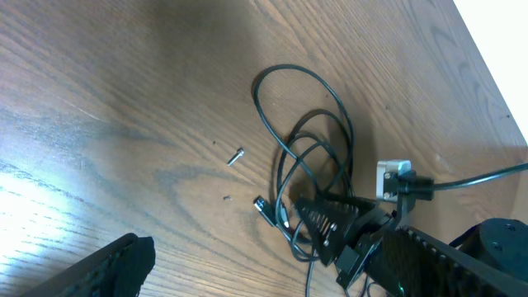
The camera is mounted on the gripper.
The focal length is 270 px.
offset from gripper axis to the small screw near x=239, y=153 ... 3.0 cm left / 6.8 cm down.
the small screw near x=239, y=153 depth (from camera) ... 30.8 cm.
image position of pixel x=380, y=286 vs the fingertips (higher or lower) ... Lower.
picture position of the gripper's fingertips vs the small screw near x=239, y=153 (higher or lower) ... Lower.
